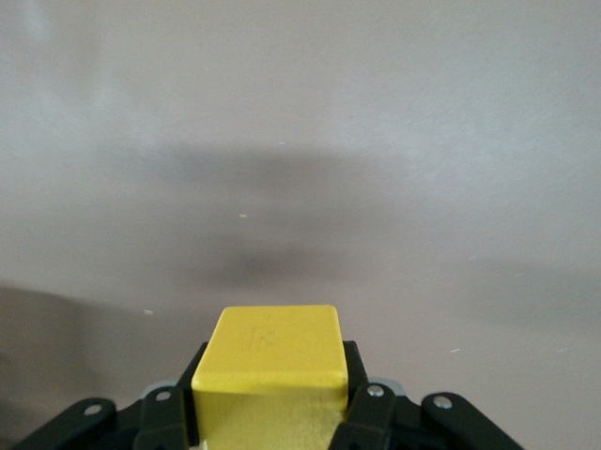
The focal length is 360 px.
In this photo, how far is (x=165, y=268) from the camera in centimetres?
37.2

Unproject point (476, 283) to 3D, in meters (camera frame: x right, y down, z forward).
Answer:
(0.155, 0.051, 0.323)

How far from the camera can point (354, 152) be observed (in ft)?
1.048

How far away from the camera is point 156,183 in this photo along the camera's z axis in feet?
1.166

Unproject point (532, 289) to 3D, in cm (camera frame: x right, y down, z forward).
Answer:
(20.2, 5.5, 31.6)

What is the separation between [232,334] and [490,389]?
31.1 cm

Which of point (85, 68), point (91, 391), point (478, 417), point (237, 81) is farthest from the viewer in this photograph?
point (91, 391)

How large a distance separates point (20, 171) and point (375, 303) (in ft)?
1.275

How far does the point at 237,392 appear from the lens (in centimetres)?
11.0

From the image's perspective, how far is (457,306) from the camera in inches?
12.97

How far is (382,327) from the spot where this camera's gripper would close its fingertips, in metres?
0.205

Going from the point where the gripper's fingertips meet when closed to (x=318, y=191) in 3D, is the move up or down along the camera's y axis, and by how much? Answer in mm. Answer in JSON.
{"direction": "up", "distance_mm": 91}

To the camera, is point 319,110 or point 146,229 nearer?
point 319,110

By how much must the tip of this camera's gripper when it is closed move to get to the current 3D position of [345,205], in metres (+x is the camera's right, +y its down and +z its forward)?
(0.049, -0.079, 0.166)

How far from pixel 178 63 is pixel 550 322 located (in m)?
0.408

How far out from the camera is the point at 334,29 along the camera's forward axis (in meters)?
0.303

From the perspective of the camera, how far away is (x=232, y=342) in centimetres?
12.9

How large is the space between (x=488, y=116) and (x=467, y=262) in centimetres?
12.5

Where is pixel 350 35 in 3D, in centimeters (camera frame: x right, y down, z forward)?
(4.0, -16.0, 30.2)

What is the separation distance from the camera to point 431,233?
0.321 m

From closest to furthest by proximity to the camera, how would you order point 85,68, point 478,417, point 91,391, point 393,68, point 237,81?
1. point 478,417
2. point 393,68
3. point 237,81
4. point 85,68
5. point 91,391

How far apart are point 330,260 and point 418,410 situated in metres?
0.232

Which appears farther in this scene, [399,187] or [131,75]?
[131,75]

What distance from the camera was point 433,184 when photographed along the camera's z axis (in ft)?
1.029

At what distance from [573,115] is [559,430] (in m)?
0.285

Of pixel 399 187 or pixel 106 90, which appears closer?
pixel 399 187

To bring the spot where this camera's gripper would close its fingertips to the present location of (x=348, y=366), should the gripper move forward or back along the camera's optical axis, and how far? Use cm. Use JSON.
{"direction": "back", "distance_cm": 3.1}
